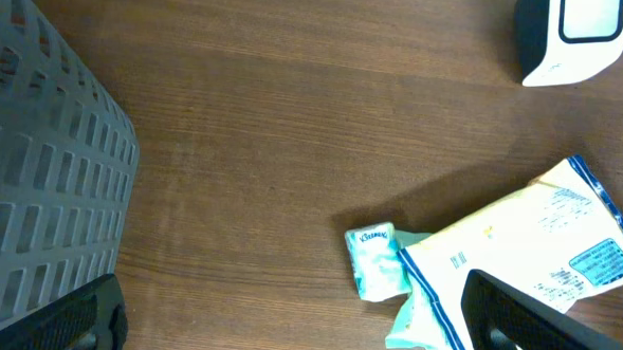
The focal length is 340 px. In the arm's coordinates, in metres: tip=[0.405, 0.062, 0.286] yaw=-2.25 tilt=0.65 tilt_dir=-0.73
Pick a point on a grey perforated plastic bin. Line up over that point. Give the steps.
Grey perforated plastic bin: at (48, 147)
Where the gripper would land: (283, 250)
Gap right in the picture ≈ -0.146 m
Gap up in the picture ≈ 0.067 m
Picture right, in the arm's axes = (cos(yaw), sin(yaw)) = (cos(-2.25), sin(-2.25)) = (-0.628, -0.778)
Picture up, in the arm's axes = (-sin(yaw), cos(yaw)) = (0.778, -0.628)
Move = gap right × picture right + gap up × picture up = -0.146 × (-0.628, -0.778) + 0.067 × (0.778, -0.628) = (0.144, 0.072) m
Target = tip + move = (0.405, 0.062) + (0.144, 0.072) = (0.549, 0.134) m
Length of the move = √(0.144² + 0.072²) = 0.161 m
Lined up before the move (within 0.02 m)? 0.161 ≥ 0.02, so no
